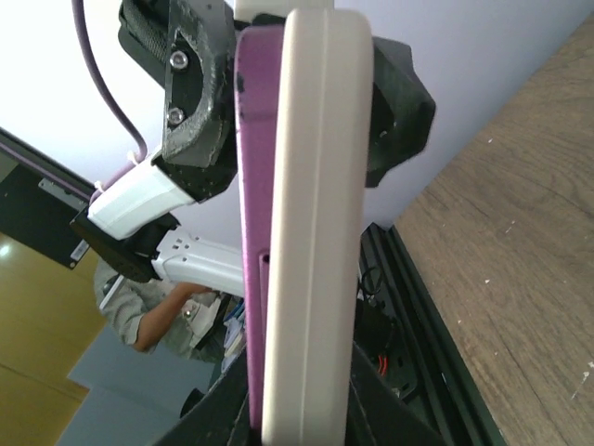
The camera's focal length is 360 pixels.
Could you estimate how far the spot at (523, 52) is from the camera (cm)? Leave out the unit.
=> 60.8
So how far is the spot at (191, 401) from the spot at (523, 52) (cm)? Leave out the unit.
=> 340.7
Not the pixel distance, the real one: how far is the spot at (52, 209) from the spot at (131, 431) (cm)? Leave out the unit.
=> 286.6
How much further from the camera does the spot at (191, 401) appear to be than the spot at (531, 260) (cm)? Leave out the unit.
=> 278.1
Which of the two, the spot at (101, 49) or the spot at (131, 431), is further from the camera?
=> spot at (131, 431)
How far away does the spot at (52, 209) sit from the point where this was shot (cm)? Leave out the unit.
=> 84.0
